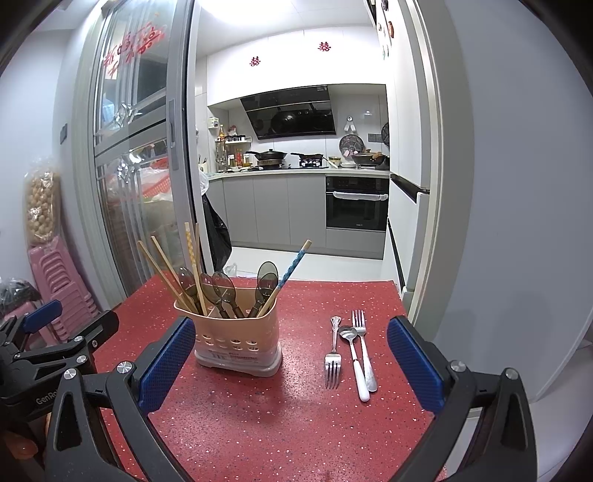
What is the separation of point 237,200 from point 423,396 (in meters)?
2.239

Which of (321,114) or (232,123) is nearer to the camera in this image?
(321,114)

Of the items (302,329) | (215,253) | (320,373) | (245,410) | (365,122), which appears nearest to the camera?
(245,410)

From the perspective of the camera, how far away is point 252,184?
2.041 metres

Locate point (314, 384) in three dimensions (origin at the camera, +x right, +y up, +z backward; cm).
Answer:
(3.8, -20.5, -31.5)

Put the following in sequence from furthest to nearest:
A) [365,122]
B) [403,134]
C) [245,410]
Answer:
[365,122] > [403,134] > [245,410]

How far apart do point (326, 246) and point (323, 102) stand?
136.1 cm

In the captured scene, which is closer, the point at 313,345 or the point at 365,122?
the point at 313,345

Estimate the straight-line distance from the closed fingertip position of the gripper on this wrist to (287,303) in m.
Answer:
0.409

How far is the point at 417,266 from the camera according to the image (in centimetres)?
53.9

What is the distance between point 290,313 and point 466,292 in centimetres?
39.2

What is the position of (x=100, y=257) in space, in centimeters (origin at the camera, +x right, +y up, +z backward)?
(-98.7, -2.1, -87.9)

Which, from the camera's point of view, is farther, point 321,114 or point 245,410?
point 321,114

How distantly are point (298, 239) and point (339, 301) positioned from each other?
1593 mm

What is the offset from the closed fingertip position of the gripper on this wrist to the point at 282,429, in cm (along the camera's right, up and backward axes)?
(-1.2, -20.2, -11.4)

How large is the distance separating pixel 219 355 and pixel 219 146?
95.47 inches

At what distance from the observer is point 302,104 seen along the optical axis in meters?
1.869

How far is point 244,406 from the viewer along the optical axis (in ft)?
0.912

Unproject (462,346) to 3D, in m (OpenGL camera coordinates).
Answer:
(0.420, -0.226, -0.405)

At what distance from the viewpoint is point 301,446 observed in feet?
0.706

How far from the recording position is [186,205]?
23.77 inches

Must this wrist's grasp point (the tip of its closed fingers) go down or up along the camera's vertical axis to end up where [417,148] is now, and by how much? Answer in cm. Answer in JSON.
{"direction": "up", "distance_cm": 29.9}

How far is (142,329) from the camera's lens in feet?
1.408

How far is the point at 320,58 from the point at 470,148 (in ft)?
6.340

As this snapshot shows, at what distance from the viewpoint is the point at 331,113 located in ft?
6.260

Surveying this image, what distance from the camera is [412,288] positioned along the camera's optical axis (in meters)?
0.569

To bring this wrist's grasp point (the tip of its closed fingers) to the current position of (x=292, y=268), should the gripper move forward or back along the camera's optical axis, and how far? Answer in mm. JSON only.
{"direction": "forward", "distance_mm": 186}
